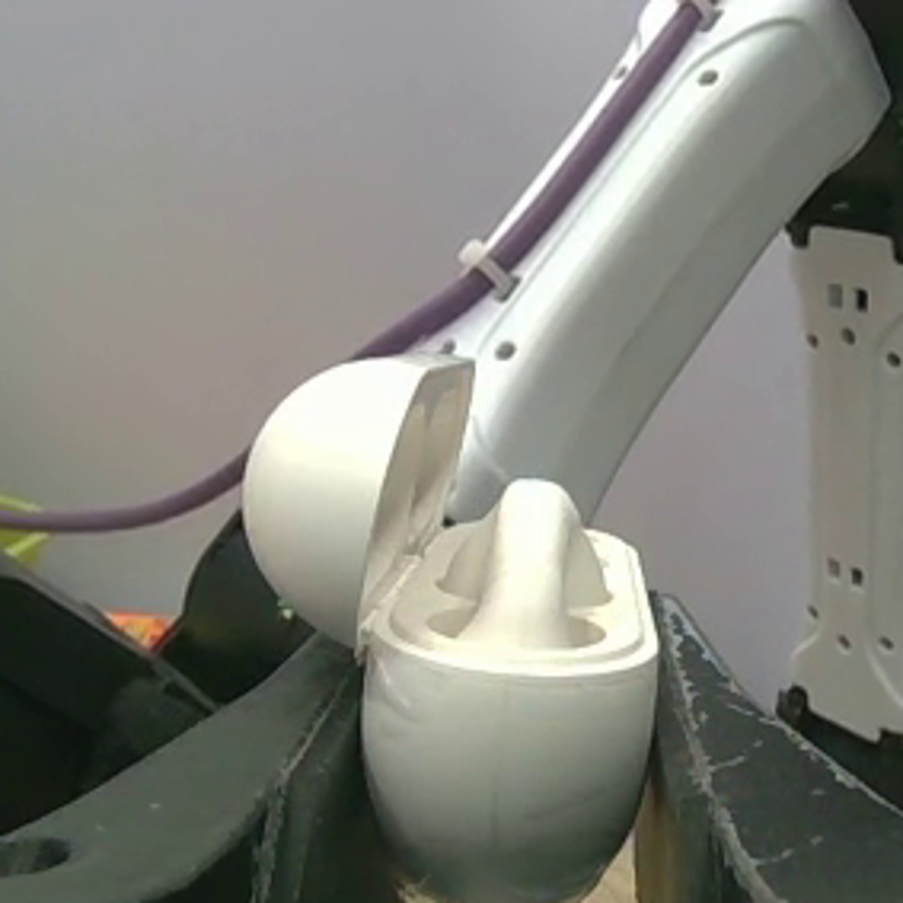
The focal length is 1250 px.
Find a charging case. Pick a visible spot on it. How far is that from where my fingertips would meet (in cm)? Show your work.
Where the fingertips would meet: pixel (522, 630), depth ≈ 14.8 cm
Charging case: pixel (502, 630), depth ≈ 10.2 cm
Ahead = object depth - fingertip depth = 10.2 - 14.8 = -4.6 cm
Right of the fingertips ≈ 0.1 cm
Down from the fingertips ≈ -0.8 cm
Straight-line distance = √(ahead² + right² + down²) = √((-4.6)² + 0.1² + (-0.8)²) = 4.7 cm
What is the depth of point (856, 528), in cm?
44.6
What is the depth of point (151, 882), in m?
0.07
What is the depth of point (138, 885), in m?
0.07
